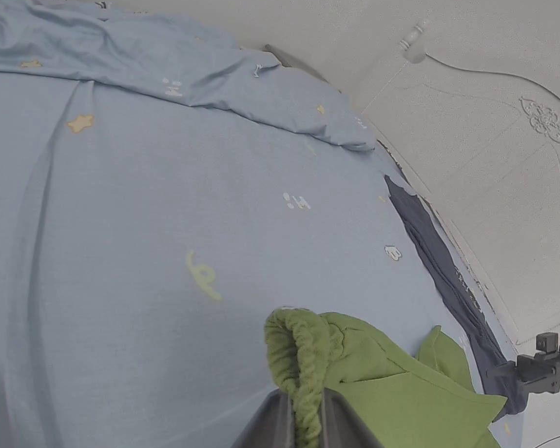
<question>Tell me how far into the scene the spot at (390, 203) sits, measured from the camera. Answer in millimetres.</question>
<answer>That's 639 millimetres.</answer>
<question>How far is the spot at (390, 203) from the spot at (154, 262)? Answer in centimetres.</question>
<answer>Just about 59.9 centimetres.</answer>
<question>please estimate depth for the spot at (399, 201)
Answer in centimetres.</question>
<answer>The spot at (399, 201) sits about 64.3 centimetres away.</answer>
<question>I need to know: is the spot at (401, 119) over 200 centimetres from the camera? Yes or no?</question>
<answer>No</answer>
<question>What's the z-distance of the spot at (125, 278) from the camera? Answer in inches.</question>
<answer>Approximately 7.1 inches.</answer>
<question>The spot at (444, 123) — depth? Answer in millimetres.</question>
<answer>Somewhere near 867 millimetres.</answer>
